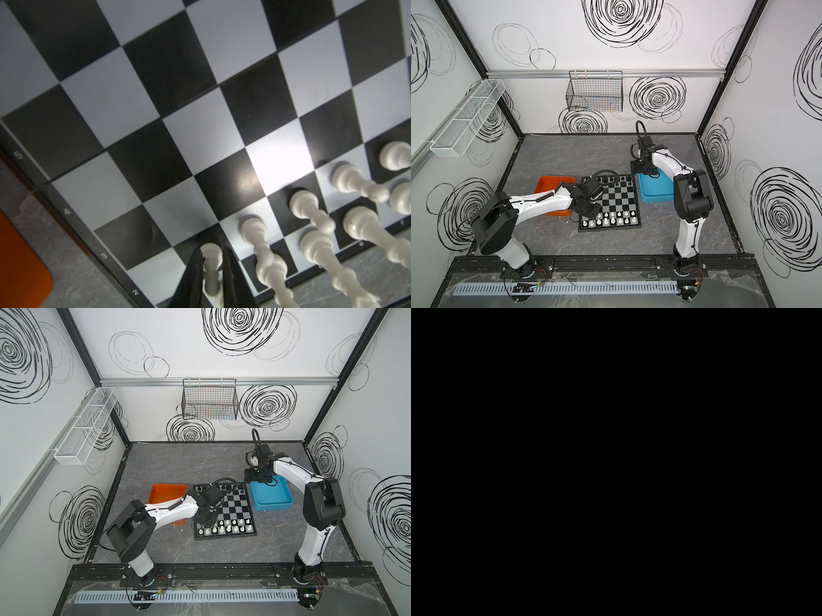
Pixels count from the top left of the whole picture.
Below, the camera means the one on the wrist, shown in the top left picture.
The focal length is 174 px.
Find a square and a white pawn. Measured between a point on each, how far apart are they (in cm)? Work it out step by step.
Square: at (155, 79), depth ≈ 8.0 cm
White pawn: at (210, 262), depth ≈ 9.6 cm
Gap in the image plane ≈ 9.1 cm
Depth gap = 9.6 - 8.0 = 1.6 cm
Total distance = sqrt(gap in the image plane^2 + depth gap^2) = sqrt(9.1^2 + 1.6^2) = 9.2 cm
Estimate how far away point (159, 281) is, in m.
0.11
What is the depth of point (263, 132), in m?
0.09
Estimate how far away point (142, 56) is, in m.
0.08
